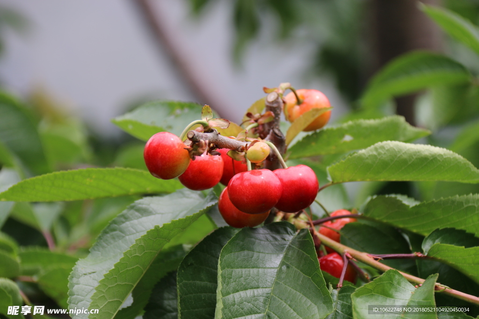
I'd like the distance from the camera to the ripe red cherry at column 255, row 191.
Answer:
About 19.9 cm
Camera distance of the cluster of cherries at column 256, row 182?
Answer:
About 20.0 cm
Which is the more faraway one, the green leaf at column 356, row 137 or the cherry stem at column 398, row 256?
Answer:
The green leaf
For the spot at column 155, row 157 and the spot at column 101, row 243, which is farther from the camera?
Answer:
The spot at column 101, row 243
Tell me how far into the scene the spot at column 287, row 181 sits, measured from the camera.
Answer:
About 20.9 cm
From where this photo was taken, how far away is the spot at column 340, row 170?
Answer:
About 23.5 cm
how far away is the green leaf at column 356, row 137 from the cherry stem at column 398, row 256
Answer:
About 6.8 cm
